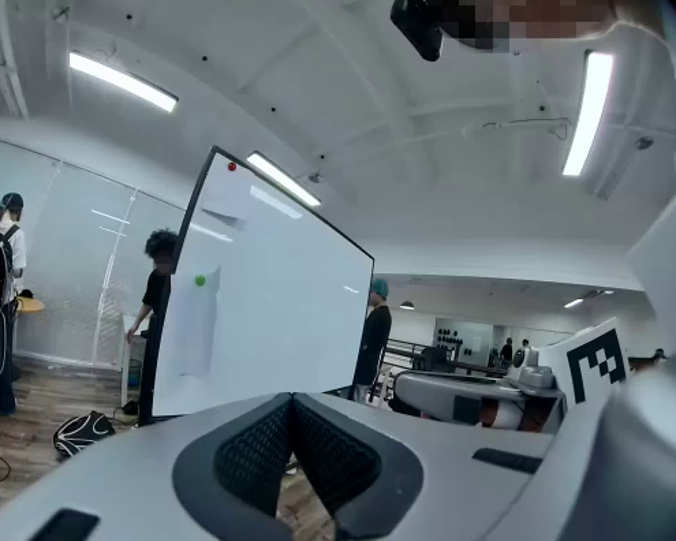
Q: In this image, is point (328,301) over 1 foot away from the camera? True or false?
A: True.
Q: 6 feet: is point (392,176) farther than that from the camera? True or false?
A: True.
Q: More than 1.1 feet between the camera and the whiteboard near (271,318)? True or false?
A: True.
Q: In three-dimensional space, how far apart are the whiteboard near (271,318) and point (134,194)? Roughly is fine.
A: 10 feet.
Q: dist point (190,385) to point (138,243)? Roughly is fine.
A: 9 feet.
